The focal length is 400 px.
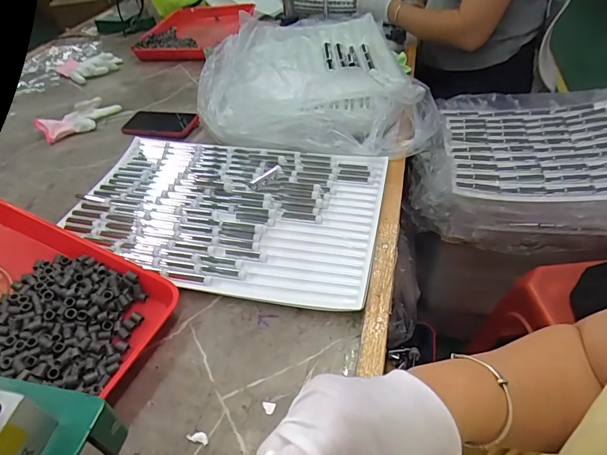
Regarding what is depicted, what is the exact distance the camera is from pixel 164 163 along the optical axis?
728 millimetres

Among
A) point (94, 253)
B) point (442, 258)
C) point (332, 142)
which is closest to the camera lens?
point (94, 253)

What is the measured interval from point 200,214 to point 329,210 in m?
0.20

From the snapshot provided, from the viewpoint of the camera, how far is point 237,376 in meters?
0.46

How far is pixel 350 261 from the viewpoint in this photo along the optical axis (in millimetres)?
539

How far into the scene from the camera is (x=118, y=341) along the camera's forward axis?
0.48 metres

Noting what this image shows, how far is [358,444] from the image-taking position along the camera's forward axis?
20.4 centimetres

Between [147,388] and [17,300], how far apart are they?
0.21 meters

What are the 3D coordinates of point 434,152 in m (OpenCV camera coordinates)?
(0.279, -0.160, 0.853)

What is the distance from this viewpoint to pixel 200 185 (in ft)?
2.21

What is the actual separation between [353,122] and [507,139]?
0.38m

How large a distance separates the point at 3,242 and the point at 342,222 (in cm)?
48.4

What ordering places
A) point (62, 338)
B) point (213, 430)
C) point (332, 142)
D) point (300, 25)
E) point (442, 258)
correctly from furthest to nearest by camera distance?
1. point (300, 25)
2. point (442, 258)
3. point (332, 142)
4. point (62, 338)
5. point (213, 430)

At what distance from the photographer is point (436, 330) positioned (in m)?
1.12

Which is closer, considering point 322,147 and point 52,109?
point 322,147

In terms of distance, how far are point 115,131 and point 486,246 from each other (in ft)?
2.75

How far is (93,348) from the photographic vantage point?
46.6 cm

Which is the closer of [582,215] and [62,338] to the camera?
[62,338]

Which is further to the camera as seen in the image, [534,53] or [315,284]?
[534,53]

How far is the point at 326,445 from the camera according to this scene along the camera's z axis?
20.1 centimetres

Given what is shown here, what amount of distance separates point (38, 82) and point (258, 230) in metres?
0.94

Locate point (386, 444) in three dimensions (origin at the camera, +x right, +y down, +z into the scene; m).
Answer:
(0.043, 0.113, 0.208)

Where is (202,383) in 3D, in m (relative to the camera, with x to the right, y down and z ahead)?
(-0.115, 0.177, 0.453)
